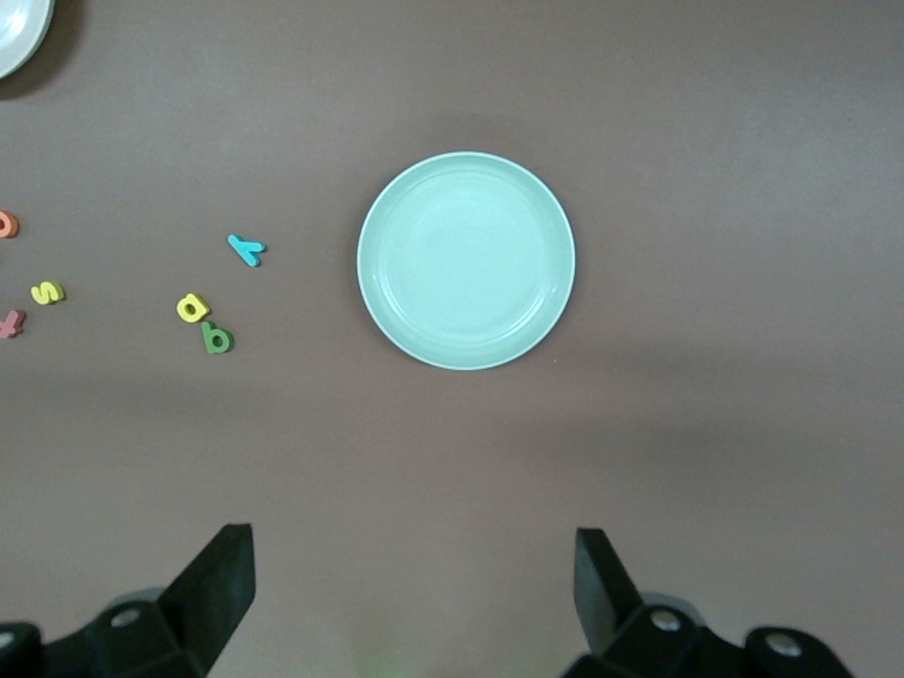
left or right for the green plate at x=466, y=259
The side of the gripper that the green plate at x=466, y=259 is on is the right.
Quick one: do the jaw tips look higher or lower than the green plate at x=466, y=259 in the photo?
The jaw tips are lower in the photo.
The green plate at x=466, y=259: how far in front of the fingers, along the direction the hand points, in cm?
Only counting the approach direction, the green plate at x=466, y=259 is forward of the fingertip plane by 36.7 centimeters.
